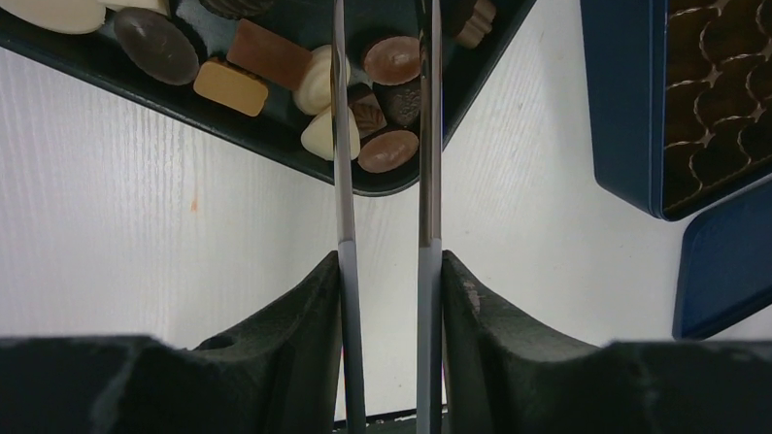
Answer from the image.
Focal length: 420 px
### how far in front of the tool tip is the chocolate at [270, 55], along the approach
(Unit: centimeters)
10 centimeters.

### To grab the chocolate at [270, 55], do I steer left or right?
Left.

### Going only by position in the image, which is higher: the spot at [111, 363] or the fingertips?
The fingertips.

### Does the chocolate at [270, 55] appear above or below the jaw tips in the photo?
Above.

